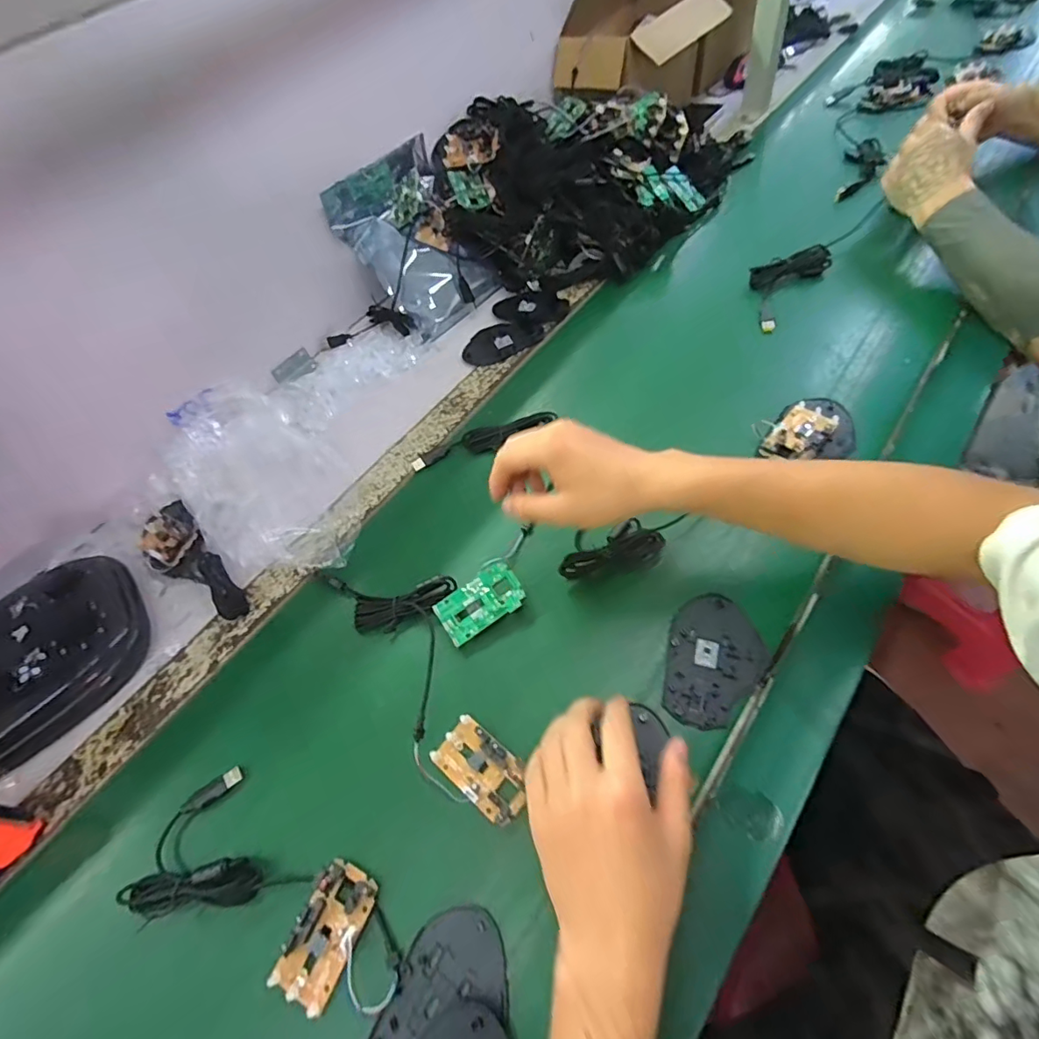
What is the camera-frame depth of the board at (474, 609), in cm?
46.3
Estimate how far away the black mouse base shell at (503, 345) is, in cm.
67.7
